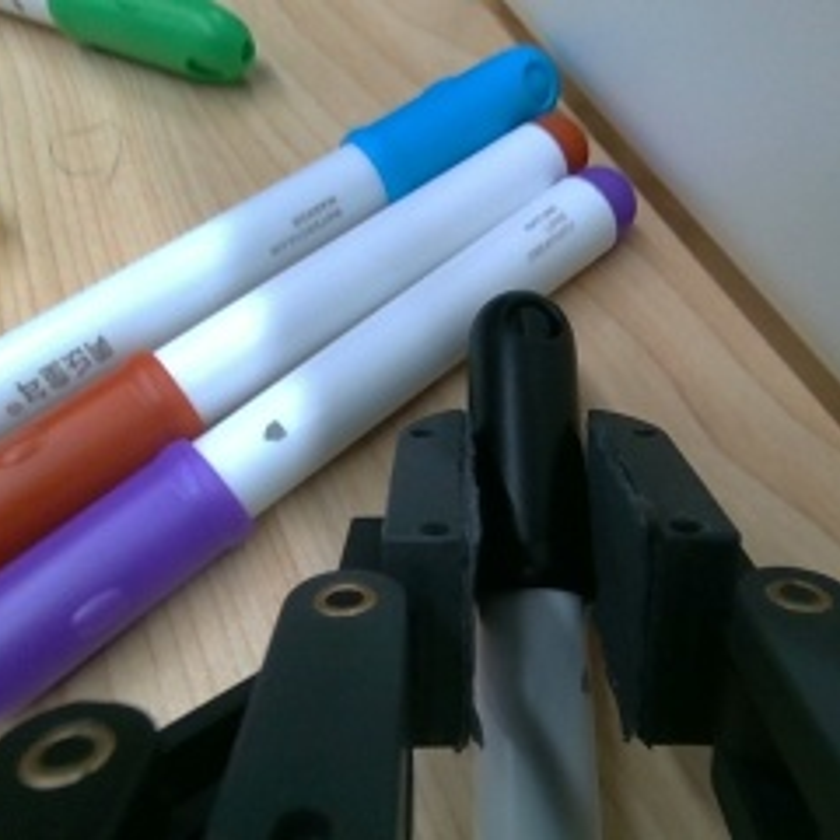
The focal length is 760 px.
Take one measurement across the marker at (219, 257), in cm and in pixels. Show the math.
Actual size ≈ 1.4 cm
Edges: (200, 224), (241, 293)
Size in pixels = √((241 - 200)² + (293 - 224)²) = 80 px
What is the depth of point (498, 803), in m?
0.08
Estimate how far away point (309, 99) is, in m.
0.17
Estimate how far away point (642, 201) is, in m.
0.15
